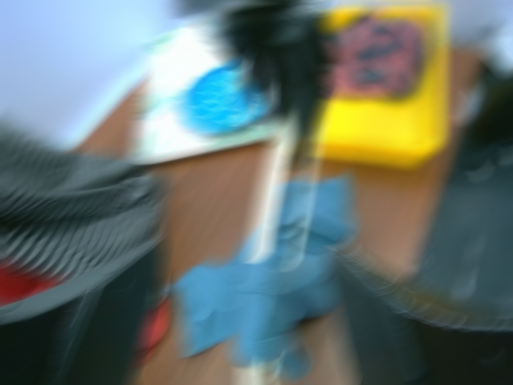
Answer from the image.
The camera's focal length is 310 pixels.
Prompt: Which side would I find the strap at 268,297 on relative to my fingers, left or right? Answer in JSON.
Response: {"result": "right"}

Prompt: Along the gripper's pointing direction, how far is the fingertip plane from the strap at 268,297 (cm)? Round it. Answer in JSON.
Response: {"result_cm": 1}

